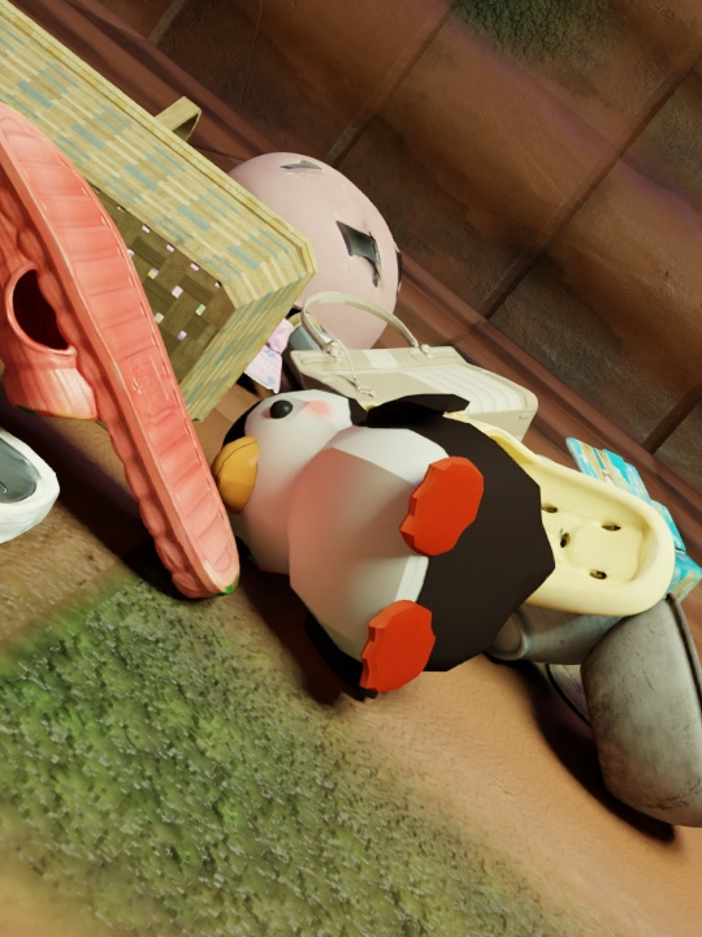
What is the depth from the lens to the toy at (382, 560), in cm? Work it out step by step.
Edges: (267, 397), (482, 652)
True span across the line of sight ~ 17.9 cm
Span in the image = sqrt((482 - 267)**2 + (652 - 397)**2) = 334 px
Focal length ~ 1190 px
Distance = focal length * true span / span in the image = 1190 * 17.9 / 334 = 63.8 cm
